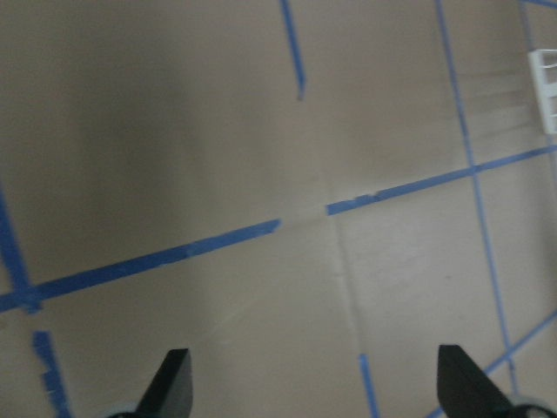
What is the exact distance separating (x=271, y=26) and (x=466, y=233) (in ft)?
1.297

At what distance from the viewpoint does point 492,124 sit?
1.980ft

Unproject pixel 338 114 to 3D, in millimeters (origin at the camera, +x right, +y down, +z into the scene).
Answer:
(63, -105, 441)

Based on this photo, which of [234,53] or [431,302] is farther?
[431,302]

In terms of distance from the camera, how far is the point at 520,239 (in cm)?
63.2

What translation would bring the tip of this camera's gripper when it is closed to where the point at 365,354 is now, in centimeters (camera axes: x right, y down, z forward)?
(8.1, 10.1, 28.4)

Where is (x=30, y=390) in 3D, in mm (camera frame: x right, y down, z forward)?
(-148, 106, 237)

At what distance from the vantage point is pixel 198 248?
1.050 feet

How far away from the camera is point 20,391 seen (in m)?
0.234

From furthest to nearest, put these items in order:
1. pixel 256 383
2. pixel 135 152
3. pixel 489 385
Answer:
pixel 256 383 > pixel 135 152 > pixel 489 385

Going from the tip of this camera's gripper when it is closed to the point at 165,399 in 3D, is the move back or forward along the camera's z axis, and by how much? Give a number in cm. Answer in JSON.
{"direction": "back", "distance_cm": 4.6}

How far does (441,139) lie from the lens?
1.769 ft

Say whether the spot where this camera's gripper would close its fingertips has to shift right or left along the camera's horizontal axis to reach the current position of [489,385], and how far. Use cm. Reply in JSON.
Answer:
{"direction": "right", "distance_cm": 4.8}

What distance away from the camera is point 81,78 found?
0.888 feet

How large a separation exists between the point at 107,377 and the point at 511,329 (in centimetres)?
56.6

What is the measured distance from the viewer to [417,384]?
1.671ft

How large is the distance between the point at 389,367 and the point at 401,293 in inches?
3.58

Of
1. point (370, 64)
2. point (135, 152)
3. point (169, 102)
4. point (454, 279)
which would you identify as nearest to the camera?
point (135, 152)

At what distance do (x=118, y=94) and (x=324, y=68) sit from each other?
22.5cm

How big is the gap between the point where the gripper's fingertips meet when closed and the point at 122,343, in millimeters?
170

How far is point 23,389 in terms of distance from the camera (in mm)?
235

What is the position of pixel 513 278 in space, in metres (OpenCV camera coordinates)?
(0.354, 0.103, 0.613)

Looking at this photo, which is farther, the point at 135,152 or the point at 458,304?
the point at 458,304

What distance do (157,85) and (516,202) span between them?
0.575m

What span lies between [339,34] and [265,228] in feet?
0.765

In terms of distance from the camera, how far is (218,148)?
33.9cm
